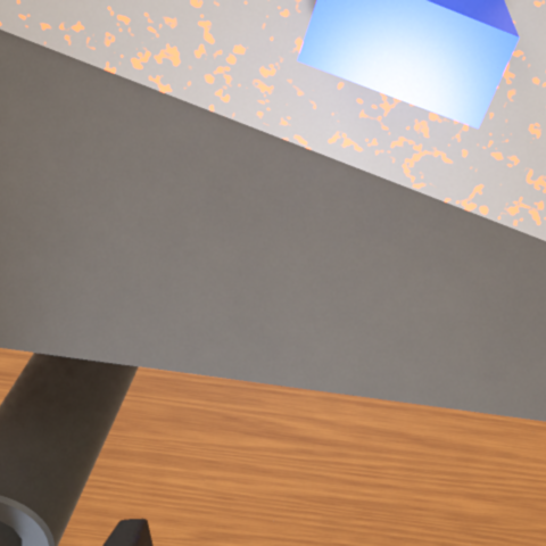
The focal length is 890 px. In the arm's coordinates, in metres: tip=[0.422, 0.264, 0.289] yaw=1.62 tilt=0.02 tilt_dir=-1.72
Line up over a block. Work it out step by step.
Block: pixel (416, 50)
Going straight down, the gripper lands at: (409, 43)
Offset right in the picture ≈ 0.004 m
Offset up in the picture ≈ -0.003 m
Picture right, in the arm's axes = (cos(yaw), sin(yaw)) = (cos(1.62), sin(1.62)) = (-0.049, 0.999)
Picture up, in the arm's axes = (-sin(yaw), cos(yaw)) = (-0.999, -0.049)
Move = offset right · picture right + offset up · picture up = 0.004 · (-0.049, 0.999) + (-0.003) · (-0.999, -0.049) = (0.003, 0.004) m
Target = tip + move = (0.422, 0.264) + (0.003, 0.004) = (0.425, 0.268) m
Distance to move = √(0.003² + 0.004²) = 0.005 m
Lined up before moving (within 0.02 m)? 0.005 < 0.02, so yes
